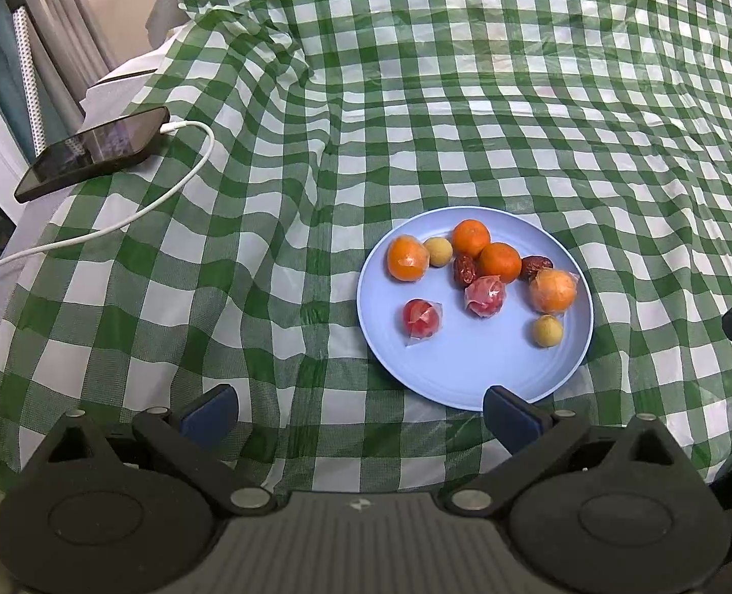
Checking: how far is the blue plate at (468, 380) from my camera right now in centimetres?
27.9

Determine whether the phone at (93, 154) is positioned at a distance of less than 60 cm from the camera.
Yep

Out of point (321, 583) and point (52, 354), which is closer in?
point (321, 583)

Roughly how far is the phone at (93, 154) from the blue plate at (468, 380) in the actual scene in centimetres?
35.8

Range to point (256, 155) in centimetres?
37.3

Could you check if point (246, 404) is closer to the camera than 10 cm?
Nope

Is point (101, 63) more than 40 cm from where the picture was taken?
Yep

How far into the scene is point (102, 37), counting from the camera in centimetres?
58.7

